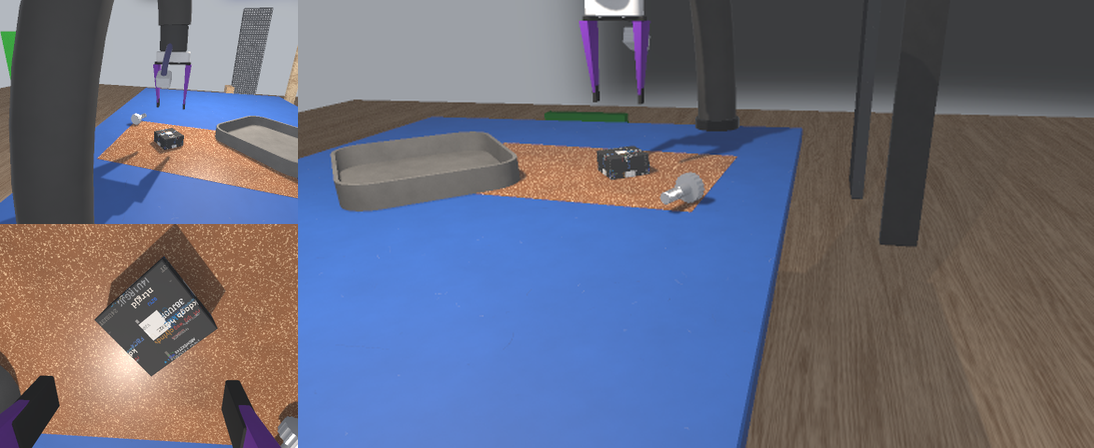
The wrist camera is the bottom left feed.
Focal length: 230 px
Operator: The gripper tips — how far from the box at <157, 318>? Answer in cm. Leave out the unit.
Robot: 7.5
